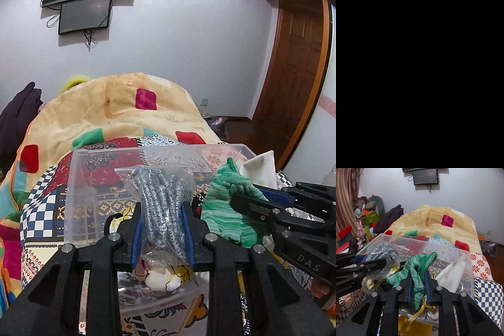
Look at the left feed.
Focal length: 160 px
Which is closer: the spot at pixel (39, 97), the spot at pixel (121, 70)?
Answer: the spot at pixel (39, 97)
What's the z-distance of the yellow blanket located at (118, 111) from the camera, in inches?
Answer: 20.3 inches
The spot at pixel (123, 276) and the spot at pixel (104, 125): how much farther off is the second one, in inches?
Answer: 11.6 inches
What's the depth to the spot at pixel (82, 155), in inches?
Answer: 6.1 inches
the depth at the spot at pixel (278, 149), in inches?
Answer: 64.2 inches
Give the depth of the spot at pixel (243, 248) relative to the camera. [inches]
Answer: 2.8 inches
